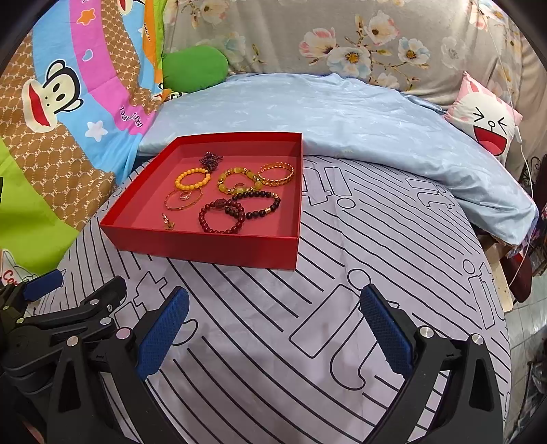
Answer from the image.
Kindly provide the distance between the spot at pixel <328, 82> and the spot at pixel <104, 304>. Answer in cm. 101.6
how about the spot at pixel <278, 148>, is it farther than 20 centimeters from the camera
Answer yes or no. Yes.
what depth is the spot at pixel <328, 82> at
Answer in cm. 75.0
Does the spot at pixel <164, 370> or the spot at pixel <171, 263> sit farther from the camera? spot at pixel <171, 263>
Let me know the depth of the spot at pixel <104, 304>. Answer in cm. 9.8
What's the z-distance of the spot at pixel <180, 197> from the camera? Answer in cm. 29.3
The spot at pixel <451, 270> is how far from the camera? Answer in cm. 19.5
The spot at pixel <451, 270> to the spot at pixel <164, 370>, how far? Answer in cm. 33.4
